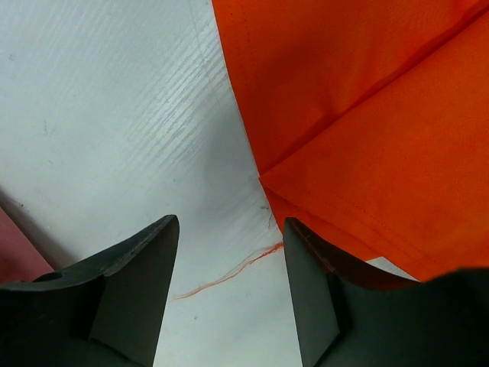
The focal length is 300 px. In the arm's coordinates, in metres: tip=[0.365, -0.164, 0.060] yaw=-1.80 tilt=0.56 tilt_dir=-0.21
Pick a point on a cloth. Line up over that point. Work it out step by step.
Cloth: pixel (362, 95)
Where the gripper would land: (233, 195)
Offset right in the image: about 0.069 m
Offset up in the image: about 0.060 m
Image right, in the arm's axes = (cos(yaw), sin(yaw)) = (cos(-1.80), sin(-1.80)) = (-0.227, -0.974)
Image up, in the arm's axes = (-sin(yaw), cos(yaw)) = (0.974, -0.227)
Move = offset right * image right + offset up * image up = 0.069 * (-0.227, -0.974) + 0.060 * (0.974, -0.227) = (0.043, -0.081) m
New position = tip + move = (0.365, -0.164) + (0.043, -0.081) = (0.408, -0.245) m
Distance to move = sqrt(0.043^2 + (-0.081)^2) = 0.092 m
Already lined up (within 0.02 m)? 0.092 >= 0.02, so no
